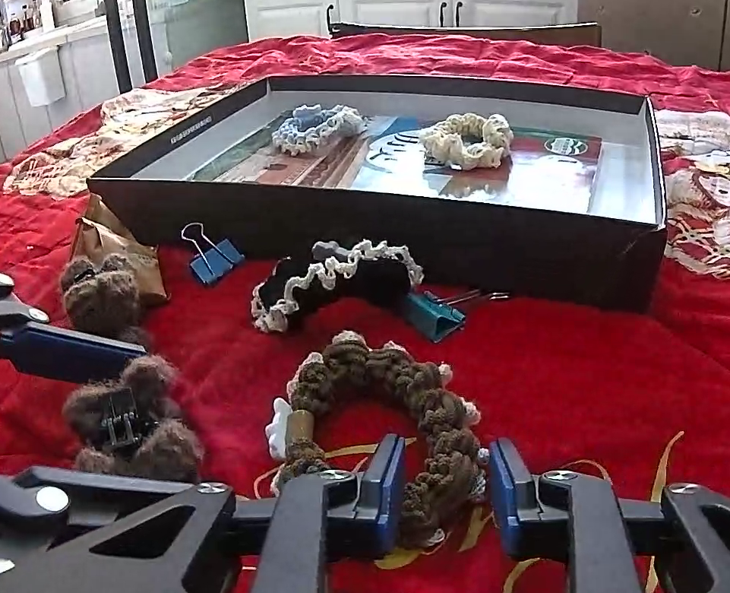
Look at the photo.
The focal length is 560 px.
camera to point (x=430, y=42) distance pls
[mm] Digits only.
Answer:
676
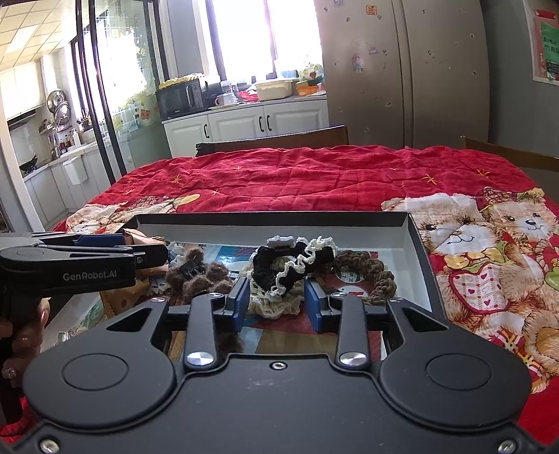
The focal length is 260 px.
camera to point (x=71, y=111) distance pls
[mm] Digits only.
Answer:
2637
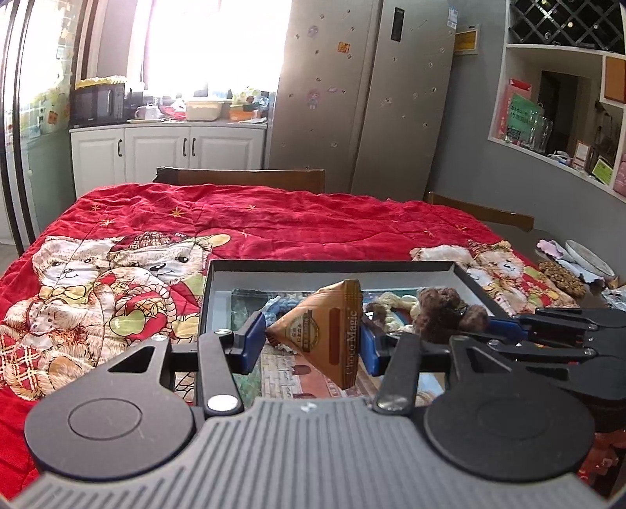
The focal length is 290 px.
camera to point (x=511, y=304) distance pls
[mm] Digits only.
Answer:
357
